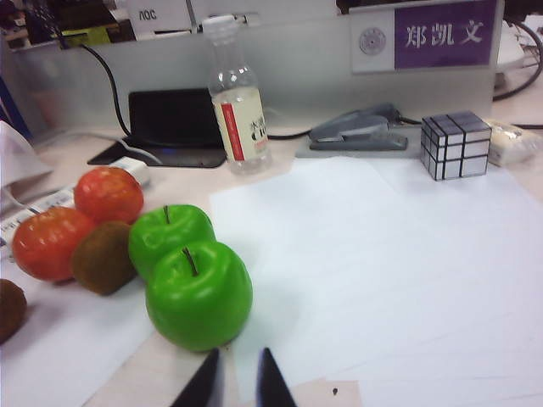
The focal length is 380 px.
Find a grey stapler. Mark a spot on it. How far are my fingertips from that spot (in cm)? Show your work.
Where the fingertips would meet: at (240, 352), depth ≈ 9.6 cm
Grey stapler: at (372, 129), depth ≈ 52.2 cm
Ahead = object depth − fingertip depth = 52.2 − 9.6 = 42.6 cm
Right of the fingertips ≈ 13.8 cm
Down from the fingertips ≈ -13.6 cm
Straight-line distance = √(ahead² + right² + down²) = √(42.6² + 13.8² + (-13.6)²) = 46.8 cm
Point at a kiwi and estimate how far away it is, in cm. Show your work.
Position in the image: (103, 267)
Edge pixels: (97, 226), (106, 294)
Size in pixels = √((106 − 97)² + (294 − 226)²) = 69 px
Physical size ≈ 6.6 cm
Distance = focal length × physical size / size in pixels = 380 × 6.6 / 69 = 36.3 cm
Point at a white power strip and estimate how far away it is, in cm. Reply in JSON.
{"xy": [63, 198], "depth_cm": 49.6}
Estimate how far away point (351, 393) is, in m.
0.259
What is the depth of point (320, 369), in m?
0.278
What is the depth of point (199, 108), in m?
0.673
